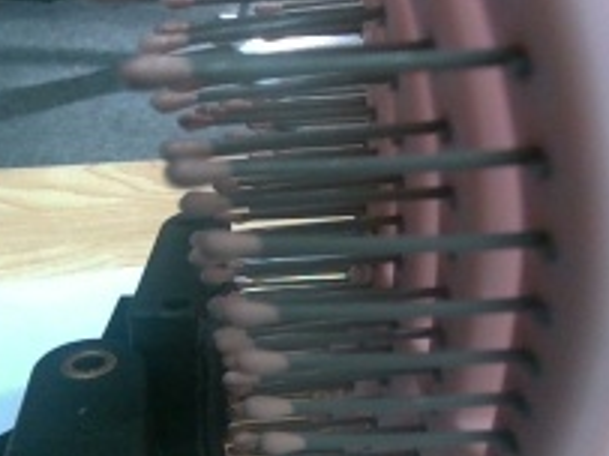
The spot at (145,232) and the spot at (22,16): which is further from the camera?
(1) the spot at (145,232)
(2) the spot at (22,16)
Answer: (2) the spot at (22,16)
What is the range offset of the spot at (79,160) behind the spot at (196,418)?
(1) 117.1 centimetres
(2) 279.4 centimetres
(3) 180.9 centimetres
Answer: (1) 117.1 centimetres
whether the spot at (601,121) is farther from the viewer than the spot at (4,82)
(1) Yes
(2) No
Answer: (2) No
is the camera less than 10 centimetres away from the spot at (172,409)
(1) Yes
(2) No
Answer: (1) Yes
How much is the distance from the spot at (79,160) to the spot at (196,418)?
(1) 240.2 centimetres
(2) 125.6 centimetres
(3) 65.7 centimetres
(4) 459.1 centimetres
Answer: (2) 125.6 centimetres
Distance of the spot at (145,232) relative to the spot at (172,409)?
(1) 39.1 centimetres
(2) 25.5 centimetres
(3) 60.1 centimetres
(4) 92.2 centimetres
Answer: (2) 25.5 centimetres
